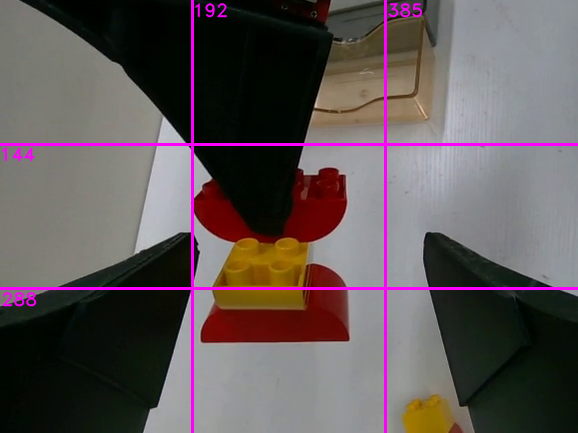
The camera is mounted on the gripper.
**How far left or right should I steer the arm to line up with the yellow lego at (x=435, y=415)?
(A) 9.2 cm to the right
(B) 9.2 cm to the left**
A

